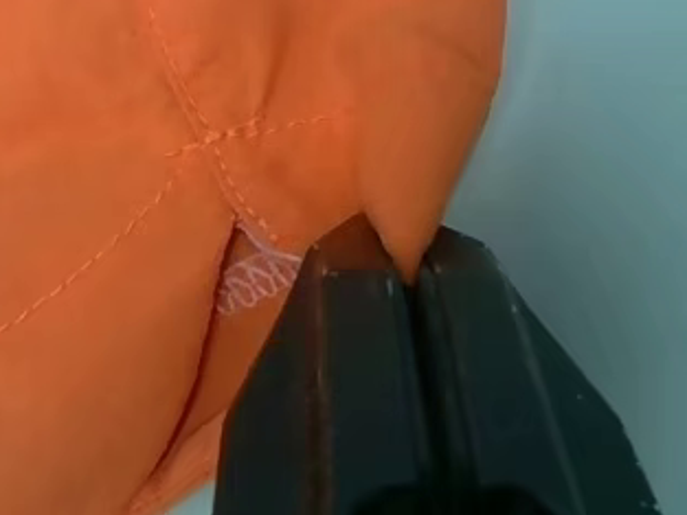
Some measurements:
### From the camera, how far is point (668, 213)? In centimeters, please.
9.9 cm

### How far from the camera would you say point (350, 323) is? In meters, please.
0.072 m

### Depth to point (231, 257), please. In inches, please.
4.0 in

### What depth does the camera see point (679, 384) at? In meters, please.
0.099 m

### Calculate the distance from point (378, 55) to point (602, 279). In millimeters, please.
36 mm

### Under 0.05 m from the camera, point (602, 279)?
no

